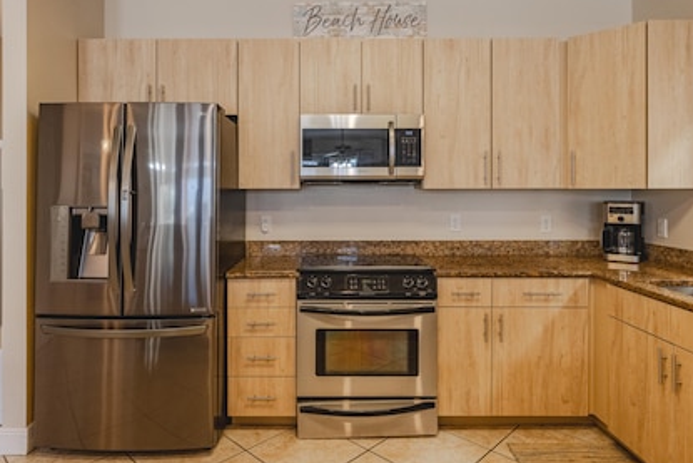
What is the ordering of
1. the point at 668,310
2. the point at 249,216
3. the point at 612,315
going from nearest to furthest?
the point at 668,310 → the point at 612,315 → the point at 249,216

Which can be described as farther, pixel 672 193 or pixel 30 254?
pixel 672 193

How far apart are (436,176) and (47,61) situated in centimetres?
233

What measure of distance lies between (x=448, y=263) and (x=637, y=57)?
62.2 inches

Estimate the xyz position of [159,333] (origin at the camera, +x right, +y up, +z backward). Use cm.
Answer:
(-93, -50, -229)

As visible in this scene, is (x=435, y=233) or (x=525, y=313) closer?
(x=525, y=313)

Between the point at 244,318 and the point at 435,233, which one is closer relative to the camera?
the point at 244,318

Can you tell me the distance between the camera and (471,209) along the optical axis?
318cm

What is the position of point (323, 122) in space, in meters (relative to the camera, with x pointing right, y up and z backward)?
(-0.14, 0.66, -2.67)

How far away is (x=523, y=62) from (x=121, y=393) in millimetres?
2932

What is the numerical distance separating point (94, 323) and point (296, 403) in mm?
1141

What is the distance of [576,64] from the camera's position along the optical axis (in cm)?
270

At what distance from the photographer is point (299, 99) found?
275cm

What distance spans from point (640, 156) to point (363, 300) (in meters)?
1.75

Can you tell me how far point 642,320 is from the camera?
2229 millimetres

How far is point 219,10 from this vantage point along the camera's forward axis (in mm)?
2970

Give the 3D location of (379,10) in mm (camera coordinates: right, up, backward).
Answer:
(229, 1518, -2997)

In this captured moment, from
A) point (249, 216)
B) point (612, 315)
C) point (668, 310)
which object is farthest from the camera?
point (249, 216)

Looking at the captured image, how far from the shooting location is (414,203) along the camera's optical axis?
10.4 feet

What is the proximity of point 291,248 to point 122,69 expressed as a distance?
61.7 inches

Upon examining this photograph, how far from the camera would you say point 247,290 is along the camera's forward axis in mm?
2562

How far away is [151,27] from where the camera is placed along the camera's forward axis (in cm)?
297

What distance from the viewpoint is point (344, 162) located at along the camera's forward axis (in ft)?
8.89
